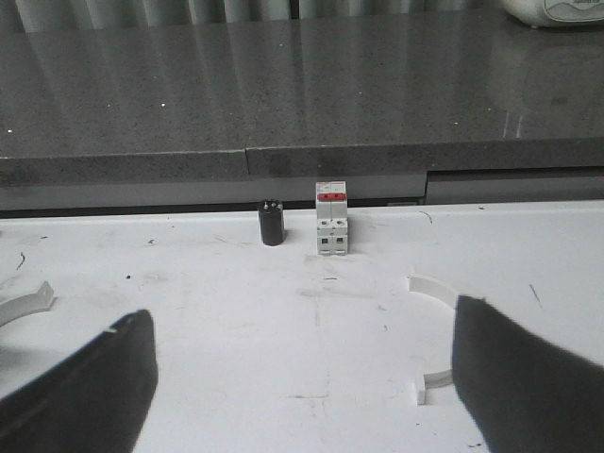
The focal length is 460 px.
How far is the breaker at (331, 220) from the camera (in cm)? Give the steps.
True size ≈ 8.2 cm
Edge pixels: (330, 182), (333, 253)
Size in the image = √((333 − 330)² + (253 − 182)²) = 71 px
Depth = focal length × true size / size in the image = 460 × 8.2 / 71 = 53.1 cm
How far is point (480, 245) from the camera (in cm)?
54.2
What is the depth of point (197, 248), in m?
0.57
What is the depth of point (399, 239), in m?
0.56
